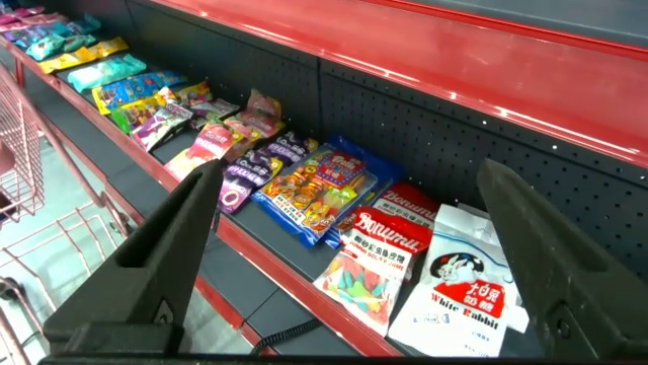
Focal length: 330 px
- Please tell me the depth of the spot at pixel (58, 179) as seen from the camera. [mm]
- About 1491 mm.
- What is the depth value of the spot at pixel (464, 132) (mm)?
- Looks like 537 mm.
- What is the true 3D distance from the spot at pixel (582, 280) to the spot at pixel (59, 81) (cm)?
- Roughly 135.6 cm.
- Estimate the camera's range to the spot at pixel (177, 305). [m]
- Somewhere near 0.089 m.
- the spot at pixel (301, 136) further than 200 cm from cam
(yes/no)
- No
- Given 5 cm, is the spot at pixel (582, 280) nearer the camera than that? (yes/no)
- No
